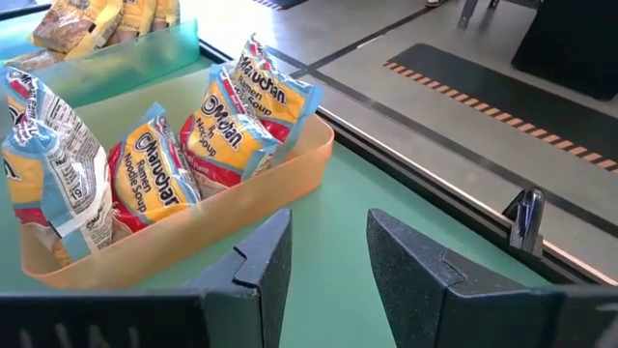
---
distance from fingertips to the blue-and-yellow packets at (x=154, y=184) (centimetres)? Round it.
About 21 cm
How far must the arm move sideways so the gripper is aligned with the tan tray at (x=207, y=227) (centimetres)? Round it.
9 cm to the left
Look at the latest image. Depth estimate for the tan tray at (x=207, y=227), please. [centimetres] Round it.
About 26 cm
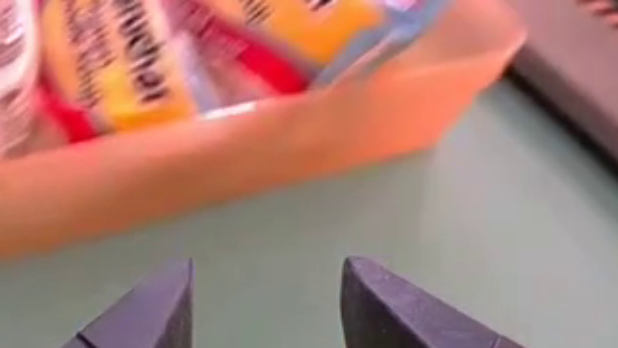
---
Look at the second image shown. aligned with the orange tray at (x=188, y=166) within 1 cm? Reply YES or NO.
NO
